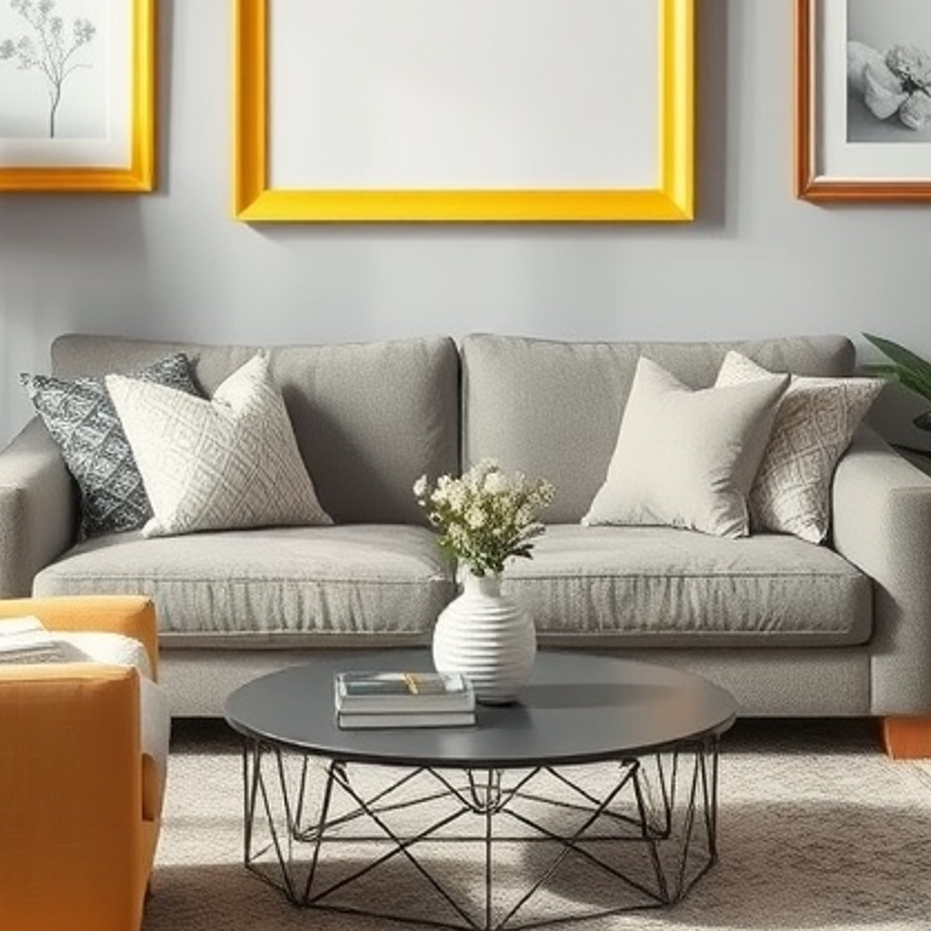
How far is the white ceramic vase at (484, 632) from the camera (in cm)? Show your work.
Edge pixels: (486, 579), (486, 706)
Actual size: about 20.6 cm
Size in the image = 706 - 579 = 127 px
Focal length: about 2280 px
Distance from the camera = focal length * actual size / size in the image = 2280 * 20.6 / 127 = 369.8 cm
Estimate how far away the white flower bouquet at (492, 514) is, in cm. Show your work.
Edge pixels: (413, 495), (553, 495)
Actual size: about 22.6 cm
Size in the image = 553 - 413 = 140 px
Distance from the camera = focal length * actual size / size in the image = 2280 * 22.6 / 140 = 368.1 cm
